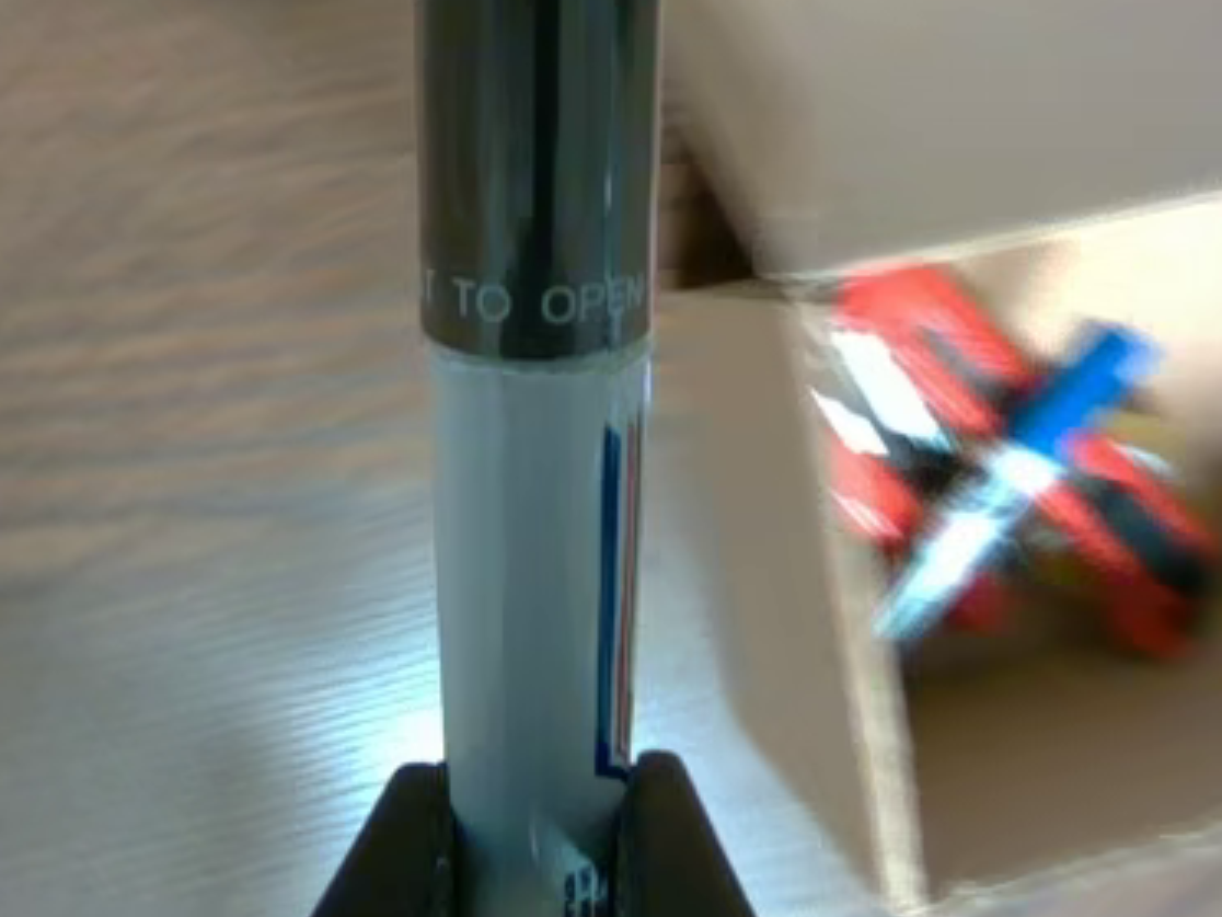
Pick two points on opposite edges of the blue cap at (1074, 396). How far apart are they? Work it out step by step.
Actual size ≈ 3.8 cm
Endpoints: (1026, 445), (1135, 336)
Apparent size = √((1135 − 1026)² + (445 − 336)²) = 154 px
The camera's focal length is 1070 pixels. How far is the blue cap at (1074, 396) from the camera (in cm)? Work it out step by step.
Distance = focal length × actual size ÷ apparent size = 1070 × 3.8 ÷ 154 = 26.4 cm
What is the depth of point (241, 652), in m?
0.303
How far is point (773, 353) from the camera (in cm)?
23.1
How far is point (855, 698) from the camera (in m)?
0.222
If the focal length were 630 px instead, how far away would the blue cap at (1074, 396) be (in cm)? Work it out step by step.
Distance = focal length × actual size ÷ apparent size = 630 × 3.8 ÷ 154 = 15.5 cm
